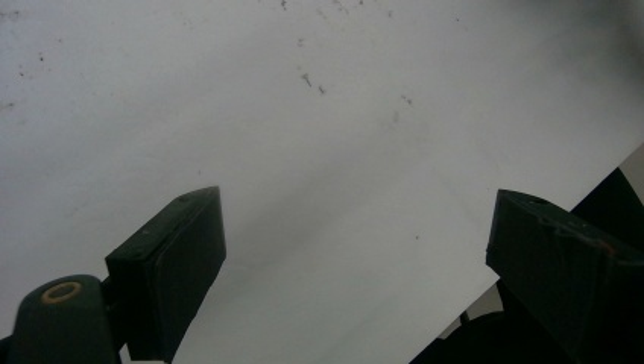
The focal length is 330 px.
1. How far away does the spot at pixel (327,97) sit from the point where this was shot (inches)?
The z-distance from the camera to the spot at pixel (327,97) is 7.1 inches.
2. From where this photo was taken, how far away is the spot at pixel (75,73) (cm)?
Relative to the camera, the spot at pixel (75,73) sits at a depth of 15.3 centimetres.
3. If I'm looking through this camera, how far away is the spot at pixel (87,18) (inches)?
The distance between the lens and the spot at pixel (87,18) is 6.1 inches.
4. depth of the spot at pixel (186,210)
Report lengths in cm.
The z-distance from the camera to the spot at pixel (186,210) is 8.2 centimetres.
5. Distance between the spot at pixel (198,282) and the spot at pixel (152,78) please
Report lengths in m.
A straight line from the spot at pixel (198,282) to the spot at pixel (152,78) would be 0.122 metres long.
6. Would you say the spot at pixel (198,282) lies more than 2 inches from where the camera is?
yes
